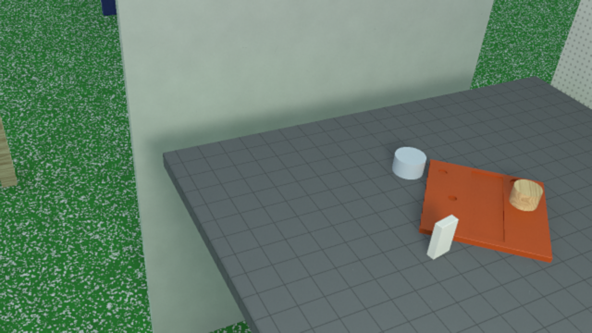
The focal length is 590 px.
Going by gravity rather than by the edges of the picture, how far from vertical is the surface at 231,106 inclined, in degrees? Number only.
0
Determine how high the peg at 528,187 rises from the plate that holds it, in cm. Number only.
2.8
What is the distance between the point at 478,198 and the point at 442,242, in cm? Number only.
15.9
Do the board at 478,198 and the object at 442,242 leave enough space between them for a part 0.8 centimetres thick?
yes
